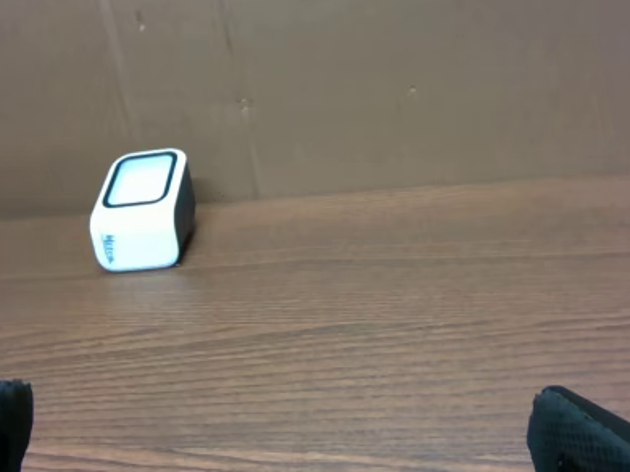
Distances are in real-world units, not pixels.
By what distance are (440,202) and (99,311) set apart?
35.9cm

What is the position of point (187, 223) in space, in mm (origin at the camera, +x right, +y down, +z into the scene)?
(-139, -14, 562)

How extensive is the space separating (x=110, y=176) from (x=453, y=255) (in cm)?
35.9

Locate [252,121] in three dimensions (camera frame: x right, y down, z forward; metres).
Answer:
(-0.073, -0.133, 0.598)

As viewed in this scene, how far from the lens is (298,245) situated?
20.68 inches

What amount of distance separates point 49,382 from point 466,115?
468 mm

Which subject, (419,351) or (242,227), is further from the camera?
(242,227)

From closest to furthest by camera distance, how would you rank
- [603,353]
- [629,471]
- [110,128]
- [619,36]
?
1. [629,471]
2. [603,353]
3. [619,36]
4. [110,128]

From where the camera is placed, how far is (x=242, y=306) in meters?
0.445

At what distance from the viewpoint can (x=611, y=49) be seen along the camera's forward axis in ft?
1.676

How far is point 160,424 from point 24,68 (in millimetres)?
489

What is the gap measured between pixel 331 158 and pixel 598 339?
0.339m

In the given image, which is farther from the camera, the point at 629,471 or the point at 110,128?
the point at 110,128

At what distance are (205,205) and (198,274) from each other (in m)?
0.168

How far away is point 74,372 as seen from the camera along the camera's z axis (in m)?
0.397

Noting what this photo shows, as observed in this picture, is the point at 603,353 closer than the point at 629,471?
No

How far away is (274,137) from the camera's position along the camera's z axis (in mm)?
604

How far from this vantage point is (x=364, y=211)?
57.0 centimetres

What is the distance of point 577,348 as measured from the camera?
1.153 feet

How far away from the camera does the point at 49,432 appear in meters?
0.344

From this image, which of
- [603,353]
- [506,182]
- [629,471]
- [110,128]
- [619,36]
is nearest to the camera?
[629,471]

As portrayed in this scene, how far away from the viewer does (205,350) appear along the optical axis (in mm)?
401

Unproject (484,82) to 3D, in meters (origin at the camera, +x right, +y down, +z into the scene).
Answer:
(0.173, -0.158, 0.543)
